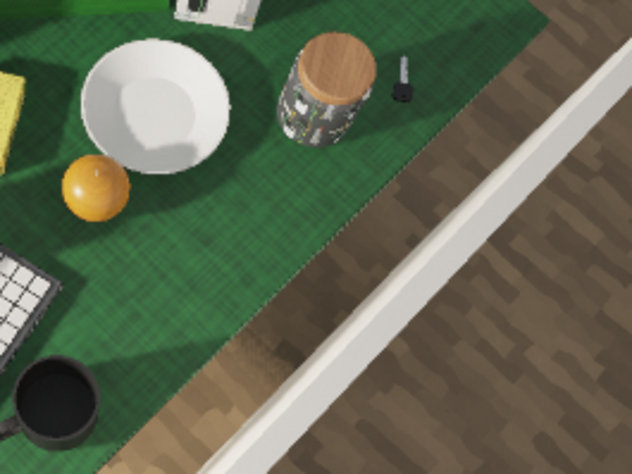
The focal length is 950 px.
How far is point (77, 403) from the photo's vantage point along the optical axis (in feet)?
2.942

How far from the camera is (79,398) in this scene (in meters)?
0.899

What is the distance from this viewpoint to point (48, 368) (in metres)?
0.870

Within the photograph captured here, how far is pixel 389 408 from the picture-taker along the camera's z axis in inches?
64.16

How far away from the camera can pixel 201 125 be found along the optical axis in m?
1.025

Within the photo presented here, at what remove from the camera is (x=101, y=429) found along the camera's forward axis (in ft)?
2.946
